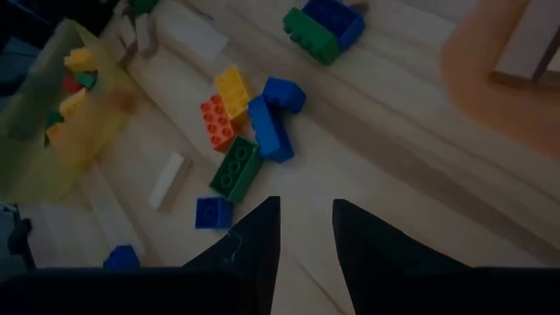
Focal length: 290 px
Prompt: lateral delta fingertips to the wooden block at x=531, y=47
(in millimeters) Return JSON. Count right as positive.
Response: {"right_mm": 171}

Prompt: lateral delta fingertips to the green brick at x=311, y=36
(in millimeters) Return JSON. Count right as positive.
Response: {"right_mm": 18}

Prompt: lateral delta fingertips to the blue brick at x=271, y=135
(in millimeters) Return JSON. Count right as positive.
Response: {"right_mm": -21}

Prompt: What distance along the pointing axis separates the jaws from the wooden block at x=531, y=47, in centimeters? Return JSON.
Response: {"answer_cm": 12.6}

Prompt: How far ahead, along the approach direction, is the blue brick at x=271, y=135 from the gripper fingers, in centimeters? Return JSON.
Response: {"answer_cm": 16.5}

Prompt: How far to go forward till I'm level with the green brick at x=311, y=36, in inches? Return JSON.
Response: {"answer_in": 8.1}

